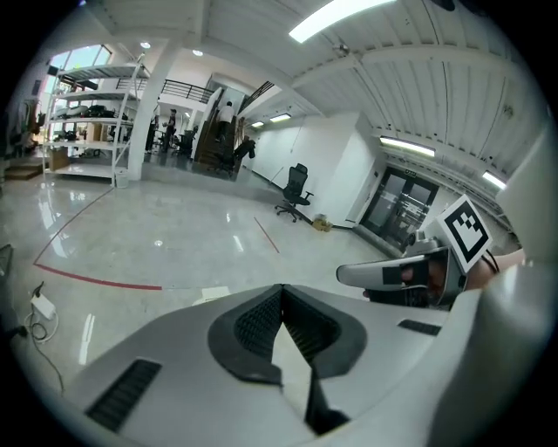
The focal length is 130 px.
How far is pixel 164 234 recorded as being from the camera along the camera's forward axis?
1.015 m

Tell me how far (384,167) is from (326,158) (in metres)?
2.609

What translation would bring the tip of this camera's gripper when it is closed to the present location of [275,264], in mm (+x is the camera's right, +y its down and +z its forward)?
(-56, 388, 1196)

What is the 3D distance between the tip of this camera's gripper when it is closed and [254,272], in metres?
1.096

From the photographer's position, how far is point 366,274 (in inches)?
5.15

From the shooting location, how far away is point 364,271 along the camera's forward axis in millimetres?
134

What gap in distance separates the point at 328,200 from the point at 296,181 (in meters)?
0.833

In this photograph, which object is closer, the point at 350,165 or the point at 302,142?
the point at 350,165

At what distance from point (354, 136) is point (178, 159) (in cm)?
447.6

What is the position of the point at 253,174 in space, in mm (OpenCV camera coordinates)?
(-1072, -1937, 5083)

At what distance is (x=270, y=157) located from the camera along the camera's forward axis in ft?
15.526

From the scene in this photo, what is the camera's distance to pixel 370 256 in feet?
8.724

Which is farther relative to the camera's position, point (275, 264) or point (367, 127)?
point (367, 127)

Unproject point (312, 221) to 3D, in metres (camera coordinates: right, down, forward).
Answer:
(0.757, -0.014, 2.971)

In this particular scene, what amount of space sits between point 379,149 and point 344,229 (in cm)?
264.3

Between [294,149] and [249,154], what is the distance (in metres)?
1.387

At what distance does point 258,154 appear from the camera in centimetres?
559.6

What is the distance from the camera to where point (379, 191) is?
382.1cm

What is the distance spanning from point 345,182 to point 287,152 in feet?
7.051

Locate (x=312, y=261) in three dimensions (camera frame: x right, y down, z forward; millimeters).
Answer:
(423, 510, 1624)

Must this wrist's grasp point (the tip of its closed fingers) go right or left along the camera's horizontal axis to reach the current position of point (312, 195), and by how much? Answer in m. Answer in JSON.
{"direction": "right", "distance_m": 0.701}

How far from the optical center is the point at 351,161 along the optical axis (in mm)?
2629

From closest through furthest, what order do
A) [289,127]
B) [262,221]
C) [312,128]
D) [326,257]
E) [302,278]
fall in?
1. [302,278]
2. [326,257]
3. [262,221]
4. [312,128]
5. [289,127]

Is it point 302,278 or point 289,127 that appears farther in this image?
point 289,127

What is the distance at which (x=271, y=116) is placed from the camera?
13.996ft

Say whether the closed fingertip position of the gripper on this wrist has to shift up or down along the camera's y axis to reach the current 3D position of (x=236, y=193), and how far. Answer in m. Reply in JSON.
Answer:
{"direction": "up", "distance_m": 0.688}

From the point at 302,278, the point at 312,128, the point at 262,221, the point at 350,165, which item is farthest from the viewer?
the point at 312,128
